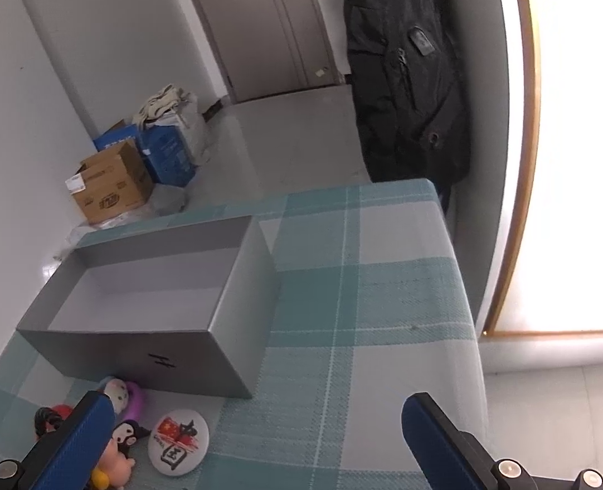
Between the spot at (152, 38) and the spot at (159, 403), the one closer to the camera is the spot at (159, 403).
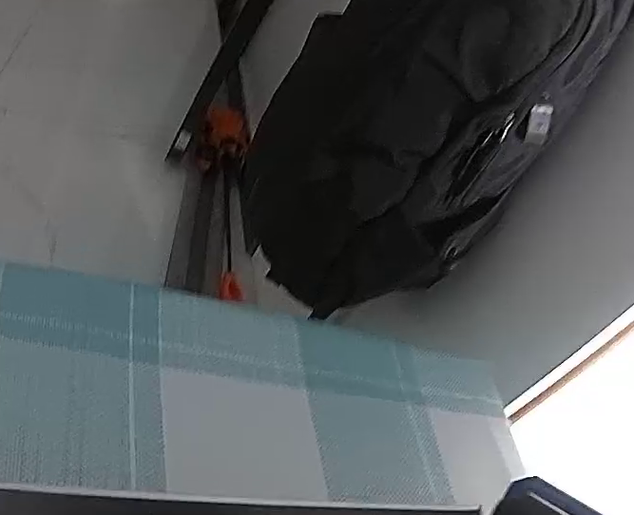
Between the spot at (76, 54) and the spot at (547, 465), the one closer to the camera is the spot at (547, 465).
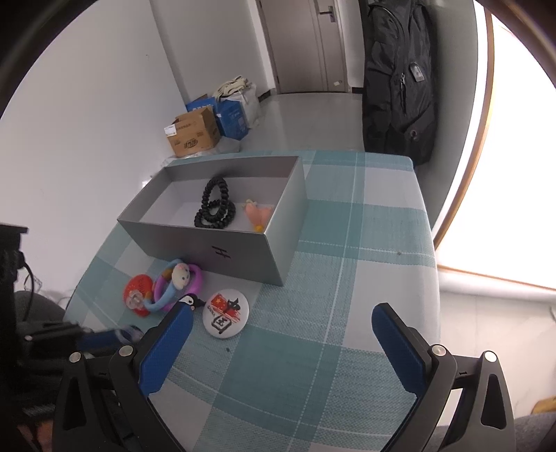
Between the spot at (311, 425) and the spot at (167, 191), the one closer to the camera is the spot at (311, 425).
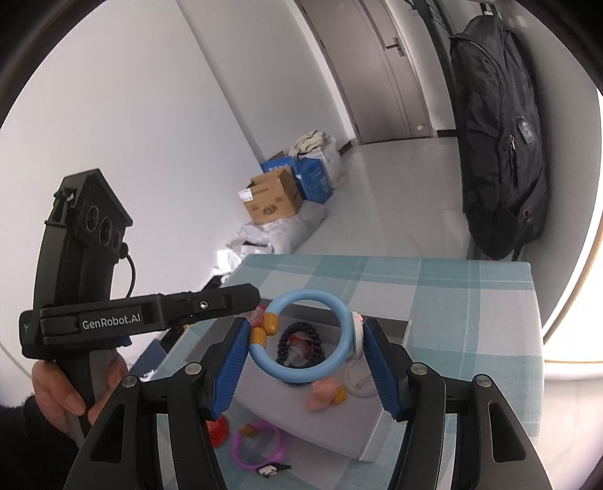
Between the spot at (237, 452) and the spot at (212, 333), the one closer to the camera is the spot at (237, 452).
